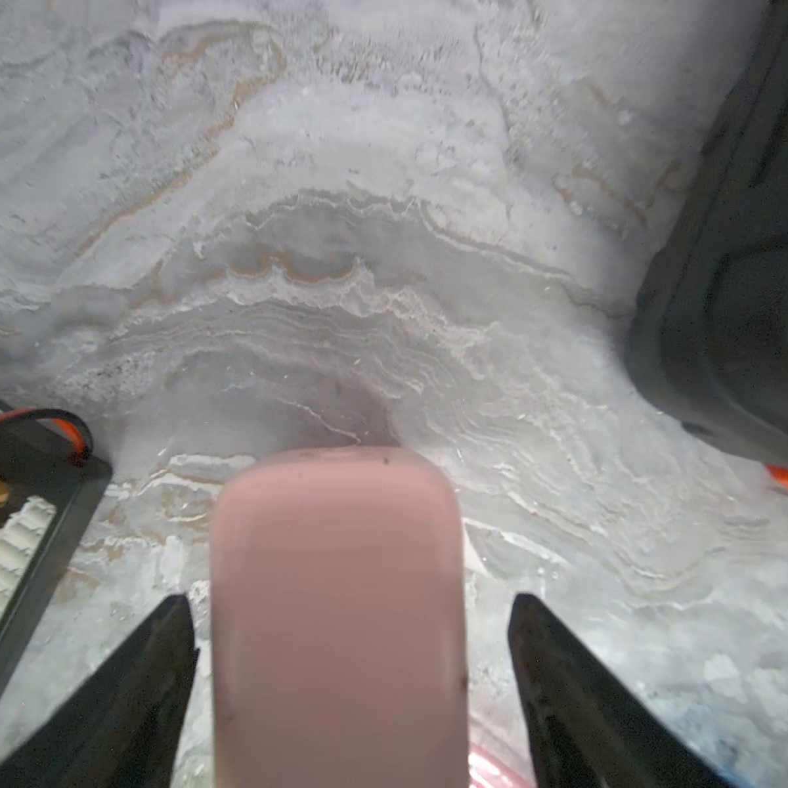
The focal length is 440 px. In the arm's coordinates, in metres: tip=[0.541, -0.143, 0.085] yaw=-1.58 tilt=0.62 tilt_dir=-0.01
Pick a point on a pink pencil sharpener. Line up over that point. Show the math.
Pink pencil sharpener: at (339, 614)
Spot straight below the gripper: (353, 621)
Gap right in the image ≈ -0.003 m
Gap up in the image ≈ 0.005 m
Image right, in the arm's axes = (cos(yaw), sin(yaw)) = (cos(-1.58), sin(-1.58)) = (-0.009, -1.000)
Image up, in the arm's axes = (-sin(yaw), cos(yaw)) = (1.000, -0.009)
Move = gap right × image right + gap up × image up = -0.003 × (-0.009, -1.000) + 0.005 × (1.000, -0.009) = (0.005, 0.003) m
Target = tip + move = (0.541, -0.143) + (0.005, 0.003) = (0.546, -0.140) m
Length of the move = √(0.005² + 0.003²) = 0.006 m
Lined up already (within 0.02 m)? 0.006 < 0.02, so yes
